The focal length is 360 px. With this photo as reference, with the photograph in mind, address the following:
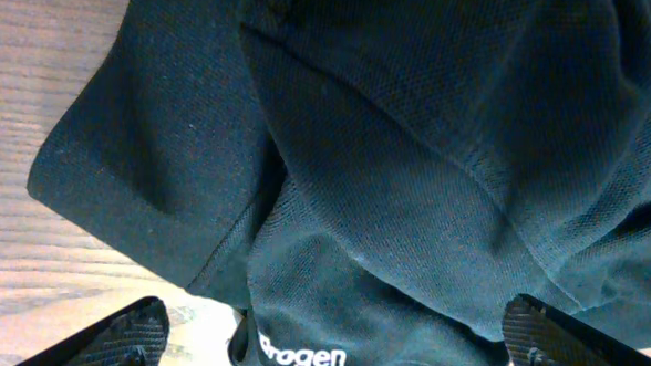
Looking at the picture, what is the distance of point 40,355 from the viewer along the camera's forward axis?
0.064 m

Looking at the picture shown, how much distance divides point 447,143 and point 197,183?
81mm

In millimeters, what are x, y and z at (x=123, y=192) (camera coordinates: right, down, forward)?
(-66, 3, 119)

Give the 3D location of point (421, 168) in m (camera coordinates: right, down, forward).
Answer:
(0.029, -0.004, 0.108)

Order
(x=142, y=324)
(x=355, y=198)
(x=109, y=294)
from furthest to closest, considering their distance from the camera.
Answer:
(x=109, y=294)
(x=355, y=198)
(x=142, y=324)

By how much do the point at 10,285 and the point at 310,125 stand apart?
15.8 cm

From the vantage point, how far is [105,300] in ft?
0.553

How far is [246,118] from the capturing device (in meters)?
0.114

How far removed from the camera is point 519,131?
102 millimetres

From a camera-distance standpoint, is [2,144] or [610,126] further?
[2,144]

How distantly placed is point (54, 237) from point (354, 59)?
14.2 centimetres

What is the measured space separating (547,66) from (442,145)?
3.6 centimetres

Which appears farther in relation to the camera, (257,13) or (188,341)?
(188,341)

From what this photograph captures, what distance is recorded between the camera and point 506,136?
0.333 feet

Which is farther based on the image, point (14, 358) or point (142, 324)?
point (14, 358)

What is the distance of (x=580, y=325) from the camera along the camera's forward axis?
0.231 ft

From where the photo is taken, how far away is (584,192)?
103 millimetres

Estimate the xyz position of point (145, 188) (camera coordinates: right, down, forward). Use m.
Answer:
(-0.059, 0.002, 0.120)

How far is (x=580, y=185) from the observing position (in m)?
0.101

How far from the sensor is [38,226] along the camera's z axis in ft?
0.480

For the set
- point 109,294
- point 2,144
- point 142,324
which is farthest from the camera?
point 109,294

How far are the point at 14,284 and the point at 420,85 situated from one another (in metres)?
0.188

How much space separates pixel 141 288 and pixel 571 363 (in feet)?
0.545
